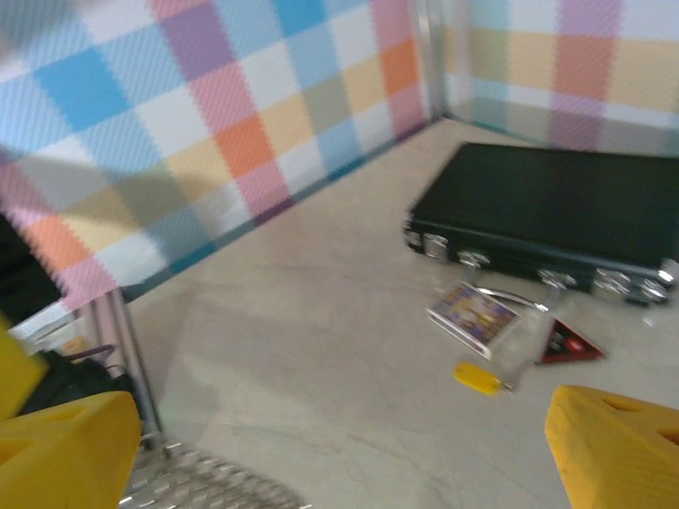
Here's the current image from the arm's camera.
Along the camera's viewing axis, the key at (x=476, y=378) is 42 centimetres out.
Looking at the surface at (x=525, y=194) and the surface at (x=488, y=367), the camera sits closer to the surface at (x=488, y=367).
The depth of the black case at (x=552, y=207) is 49 centimetres.
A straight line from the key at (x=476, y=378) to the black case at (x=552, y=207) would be 22 centimetres long.
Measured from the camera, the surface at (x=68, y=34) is 53 centimetres away.
